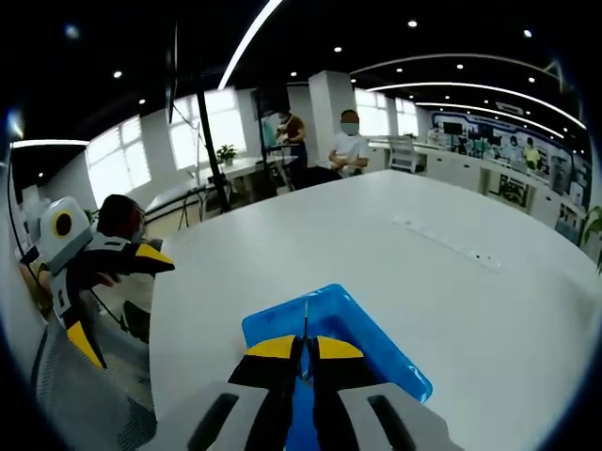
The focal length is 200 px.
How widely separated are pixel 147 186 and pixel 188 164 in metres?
1.018

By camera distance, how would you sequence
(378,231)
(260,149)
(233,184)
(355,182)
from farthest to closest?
(260,149) > (233,184) > (355,182) > (378,231)

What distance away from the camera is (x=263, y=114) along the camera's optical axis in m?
1.627

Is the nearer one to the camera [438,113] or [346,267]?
[346,267]

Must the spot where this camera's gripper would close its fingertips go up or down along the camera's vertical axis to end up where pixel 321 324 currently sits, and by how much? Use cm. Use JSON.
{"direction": "down", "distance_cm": 4.6}

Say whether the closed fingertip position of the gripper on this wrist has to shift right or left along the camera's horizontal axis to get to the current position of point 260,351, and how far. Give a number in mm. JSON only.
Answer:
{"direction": "left", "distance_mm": 24}

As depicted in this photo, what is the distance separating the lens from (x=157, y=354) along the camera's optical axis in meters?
0.194

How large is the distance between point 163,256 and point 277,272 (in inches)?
8.31

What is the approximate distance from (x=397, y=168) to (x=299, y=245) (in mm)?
2704

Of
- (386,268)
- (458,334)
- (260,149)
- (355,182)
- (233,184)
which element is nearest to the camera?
(458,334)

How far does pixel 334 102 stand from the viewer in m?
3.044

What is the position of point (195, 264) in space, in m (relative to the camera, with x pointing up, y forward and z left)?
(-0.057, 0.399, 0.245)

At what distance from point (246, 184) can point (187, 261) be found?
7.891 ft

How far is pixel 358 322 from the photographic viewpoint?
193mm

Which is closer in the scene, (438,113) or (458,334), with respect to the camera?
(458,334)

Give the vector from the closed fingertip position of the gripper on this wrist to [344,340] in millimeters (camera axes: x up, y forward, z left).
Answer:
(-58, 85, -44)

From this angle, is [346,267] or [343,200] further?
[343,200]

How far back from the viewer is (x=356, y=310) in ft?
0.637

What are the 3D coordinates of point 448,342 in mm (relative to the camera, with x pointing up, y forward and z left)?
(-128, 173, -178)

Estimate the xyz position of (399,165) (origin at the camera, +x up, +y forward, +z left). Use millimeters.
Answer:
(1046, 2467, -1356)

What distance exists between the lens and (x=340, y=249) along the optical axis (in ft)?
1.270

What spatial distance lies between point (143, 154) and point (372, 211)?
4415mm

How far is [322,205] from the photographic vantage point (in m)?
0.610

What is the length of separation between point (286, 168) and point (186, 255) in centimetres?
192.3

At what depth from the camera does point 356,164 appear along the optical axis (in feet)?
6.189

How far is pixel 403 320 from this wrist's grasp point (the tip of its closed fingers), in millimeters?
164

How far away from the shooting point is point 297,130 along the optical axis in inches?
85.25
